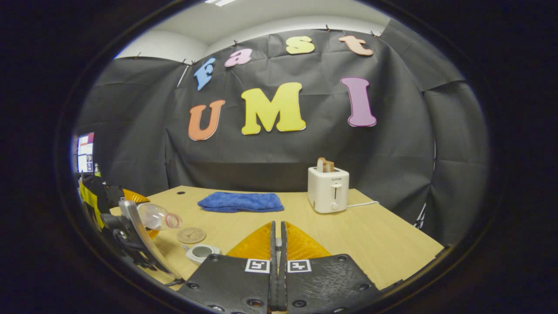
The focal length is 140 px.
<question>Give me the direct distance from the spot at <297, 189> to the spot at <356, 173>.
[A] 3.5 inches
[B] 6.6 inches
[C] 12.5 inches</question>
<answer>C</answer>
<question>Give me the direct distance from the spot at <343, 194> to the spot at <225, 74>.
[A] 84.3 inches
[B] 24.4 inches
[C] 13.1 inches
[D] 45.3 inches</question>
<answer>D</answer>
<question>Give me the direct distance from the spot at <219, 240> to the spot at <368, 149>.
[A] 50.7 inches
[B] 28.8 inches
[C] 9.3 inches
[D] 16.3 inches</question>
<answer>B</answer>
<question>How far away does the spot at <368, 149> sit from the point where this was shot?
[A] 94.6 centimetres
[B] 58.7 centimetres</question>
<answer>B</answer>
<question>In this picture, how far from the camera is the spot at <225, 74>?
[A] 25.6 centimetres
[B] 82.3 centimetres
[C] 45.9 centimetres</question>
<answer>B</answer>
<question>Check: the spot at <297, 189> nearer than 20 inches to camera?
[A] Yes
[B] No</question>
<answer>B</answer>
